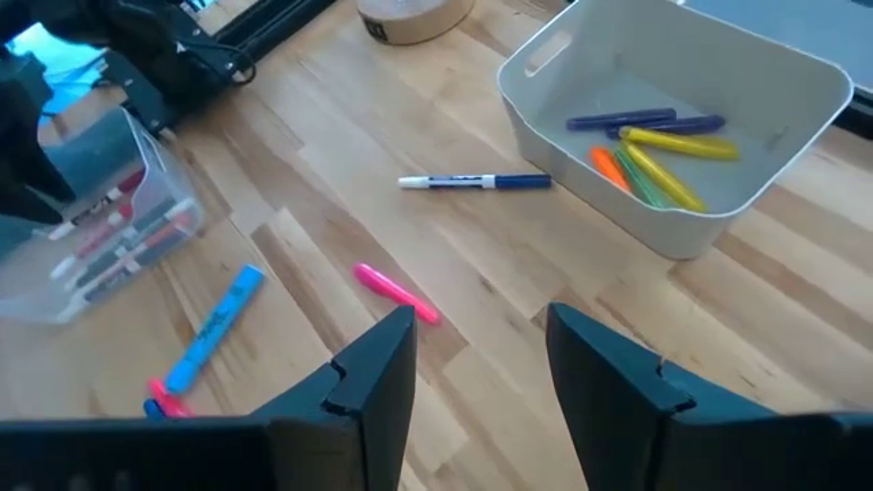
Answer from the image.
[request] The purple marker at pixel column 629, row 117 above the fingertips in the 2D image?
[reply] Yes.
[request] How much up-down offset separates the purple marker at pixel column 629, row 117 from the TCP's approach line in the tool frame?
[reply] Shift 3 cm up to line up.
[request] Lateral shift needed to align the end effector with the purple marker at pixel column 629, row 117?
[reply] About 14 cm right, I think.
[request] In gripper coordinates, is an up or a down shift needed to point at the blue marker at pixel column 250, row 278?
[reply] It's down in the gripper's frame.
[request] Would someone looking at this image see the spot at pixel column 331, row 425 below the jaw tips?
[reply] Yes.
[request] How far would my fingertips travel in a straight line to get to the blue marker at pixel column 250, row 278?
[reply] The gap is 34 cm.
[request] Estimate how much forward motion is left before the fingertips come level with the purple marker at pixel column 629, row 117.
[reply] Something like 29 cm.
